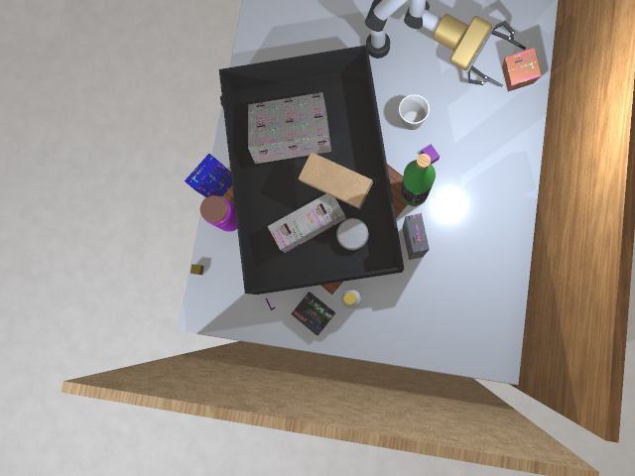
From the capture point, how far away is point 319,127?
1289 mm

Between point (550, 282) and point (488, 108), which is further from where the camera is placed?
point (488, 108)

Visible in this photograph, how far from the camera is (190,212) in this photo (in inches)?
89.88

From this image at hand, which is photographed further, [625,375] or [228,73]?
[625,375]

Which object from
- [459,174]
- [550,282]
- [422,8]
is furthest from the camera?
[459,174]

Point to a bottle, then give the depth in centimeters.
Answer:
(350, 298), 122.6 centimeters

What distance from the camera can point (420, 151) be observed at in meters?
1.363

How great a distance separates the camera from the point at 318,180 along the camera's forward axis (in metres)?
1.274

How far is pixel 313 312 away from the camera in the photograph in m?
1.309

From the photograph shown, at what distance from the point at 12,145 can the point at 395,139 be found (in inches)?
77.32

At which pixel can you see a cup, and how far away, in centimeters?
(414, 111), 137.7 centimeters

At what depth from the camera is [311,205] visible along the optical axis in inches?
51.31

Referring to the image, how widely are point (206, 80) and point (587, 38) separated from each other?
1.734m

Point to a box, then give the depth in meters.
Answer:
(313, 313), 1.309 meters

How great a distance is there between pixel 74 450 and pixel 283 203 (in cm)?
159.0

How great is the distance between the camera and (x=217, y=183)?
4.380 ft

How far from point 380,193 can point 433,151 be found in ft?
0.602

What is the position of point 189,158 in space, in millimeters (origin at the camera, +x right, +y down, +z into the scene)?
(-587, -367, 2321)

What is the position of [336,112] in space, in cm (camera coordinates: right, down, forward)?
(5.5, -35.7, 140.6)

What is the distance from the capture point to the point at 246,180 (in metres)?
1.410
